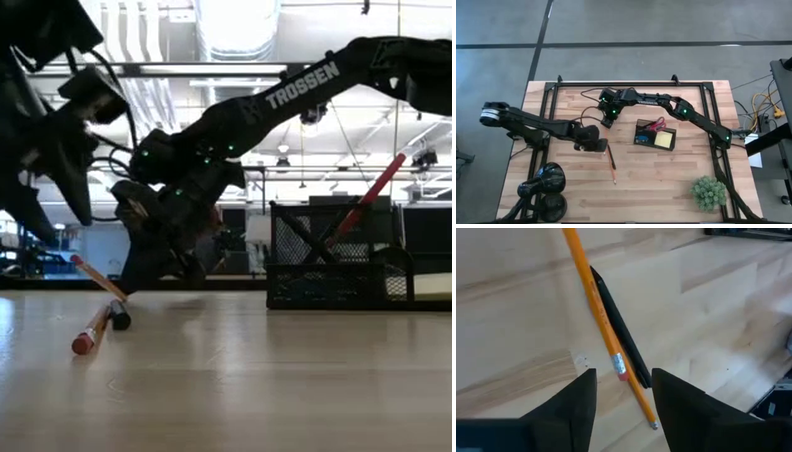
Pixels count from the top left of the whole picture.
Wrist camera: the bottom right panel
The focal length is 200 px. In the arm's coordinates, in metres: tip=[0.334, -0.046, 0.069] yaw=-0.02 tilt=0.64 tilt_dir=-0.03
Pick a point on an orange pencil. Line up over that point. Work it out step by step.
Orange pencil: at (592, 296)
Spot straight below the gripper: (571, 344)
Gap right in the picture ≈ 0.016 m
Gap up in the picture ≈ 0.035 m
Picture right, in the arm's axes = (cos(yaw), sin(yaw)) = (cos(-0.02), sin(-0.02)) = (1.000, -0.020)
Picture up, in the arm's axes = (-sin(yaw), cos(yaw)) = (0.020, 1.000)
Move = gap right · picture right + gap up · picture up = 0.016 · (1.000, -0.020) + 0.035 · (0.020, 1.000) = (0.017, 0.035) m
New position = tip + move = (0.334, -0.046) + (0.017, 0.035) = (0.351, -0.011) m
Length of the move = √(0.017² + 0.035²) = 0.039 m
Lined up before the move (within 0.02 m)? 0.039 ≥ 0.02, so no
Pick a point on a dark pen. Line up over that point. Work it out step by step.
Dark pen: at (617, 327)
Spot straight below the gripper: (571, 344)
Gap right in the picture ≈ 0.040 m
Gap up in the picture ≈ 0.008 m
Picture right, in the arm's axes = (cos(yaw), sin(yaw)) = (cos(-0.02), sin(-0.02)) = (1.000, -0.020)
Picture up, in the arm's axes = (-sin(yaw), cos(yaw)) = (0.020, 1.000)
Move = gap right · picture right + gap up · picture up = 0.040 · (1.000, -0.020) + 0.008 · (0.020, 1.000) = (0.040, 0.007) m
New position = tip + move = (0.334, -0.046) + (0.040, 0.007) = (0.374, -0.039) m
Length of the move = √(0.040² + 0.007²) = 0.041 m
Lined up before the move (within 0.02 m)? 0.041 ≥ 0.02, so no
